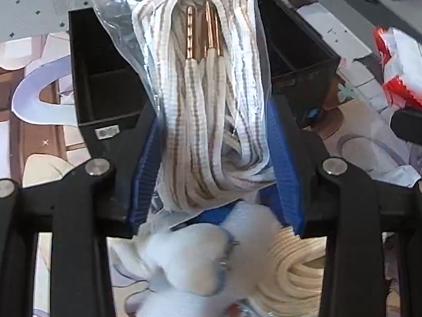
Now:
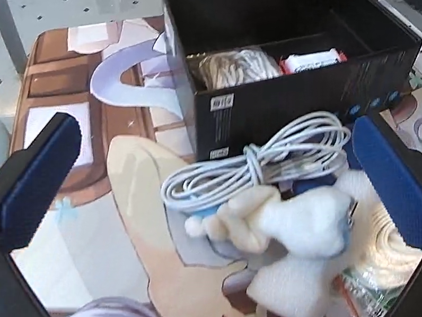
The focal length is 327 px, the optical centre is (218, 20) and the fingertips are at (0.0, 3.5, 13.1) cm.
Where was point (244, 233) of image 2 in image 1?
[132, 261]
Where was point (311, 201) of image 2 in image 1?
[188, 238]
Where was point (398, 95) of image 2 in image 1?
[320, 111]
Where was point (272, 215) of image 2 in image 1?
[155, 246]
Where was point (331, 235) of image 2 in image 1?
[203, 275]
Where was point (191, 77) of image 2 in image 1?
[79, 107]
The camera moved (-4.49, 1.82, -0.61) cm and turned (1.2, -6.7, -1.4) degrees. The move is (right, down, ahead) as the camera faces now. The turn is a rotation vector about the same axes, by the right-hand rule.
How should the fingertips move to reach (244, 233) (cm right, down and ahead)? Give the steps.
Same point in image 1: (132, 261)
Lens distortion: too large to triangulate
Depth by eye ≈ 13.7 cm
Right of the camera ≈ 1.3 cm
Down from the camera ≈ 10.6 cm
Offset = (right, down, depth) − fingertips = (1.3, 10.6, 13.7) − (0.0, 3.5, 13.1) = (1.3, 7.1, 0.6) cm
Between the fingers? no
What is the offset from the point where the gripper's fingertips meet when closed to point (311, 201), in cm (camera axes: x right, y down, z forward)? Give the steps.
Same point in image 1: (188, 238)
Lens distortion: too large to triangulate
Depth by eye ≈ 12.7 cm
Right of the camera ≈ 4.3 cm
Down from the camera ≈ 8.2 cm
Offset = (right, down, depth) − fingertips = (4.3, 8.2, 12.7) − (0.0, 3.5, 13.1) = (4.3, 4.7, -0.4) cm
Between the fingers? no
